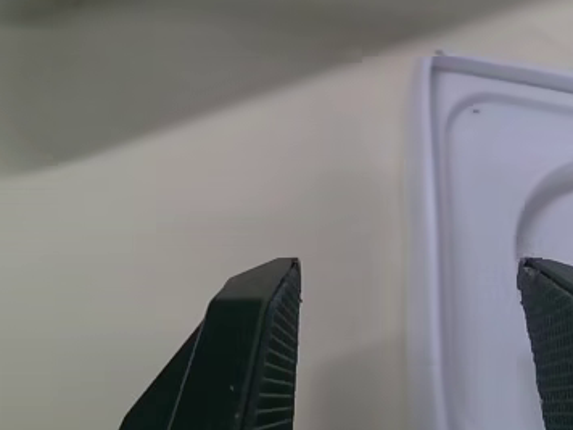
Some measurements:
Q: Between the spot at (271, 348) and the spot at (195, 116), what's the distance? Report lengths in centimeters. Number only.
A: 9.1
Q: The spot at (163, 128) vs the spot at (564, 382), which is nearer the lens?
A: spot at (564, 382)
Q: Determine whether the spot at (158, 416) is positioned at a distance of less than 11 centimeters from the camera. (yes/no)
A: yes
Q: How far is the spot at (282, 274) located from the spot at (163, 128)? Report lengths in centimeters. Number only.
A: 7.5
